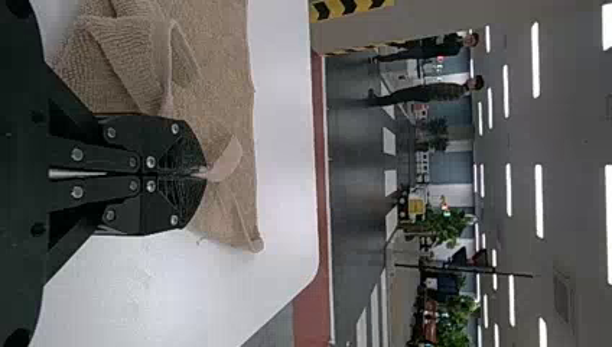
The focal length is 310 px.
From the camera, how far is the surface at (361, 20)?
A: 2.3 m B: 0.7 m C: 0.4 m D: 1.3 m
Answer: A
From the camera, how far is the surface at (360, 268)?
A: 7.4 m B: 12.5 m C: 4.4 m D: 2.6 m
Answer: C
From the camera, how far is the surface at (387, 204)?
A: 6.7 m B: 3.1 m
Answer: A
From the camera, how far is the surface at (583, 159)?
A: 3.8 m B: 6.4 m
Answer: A
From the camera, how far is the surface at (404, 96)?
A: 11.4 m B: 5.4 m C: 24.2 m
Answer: B
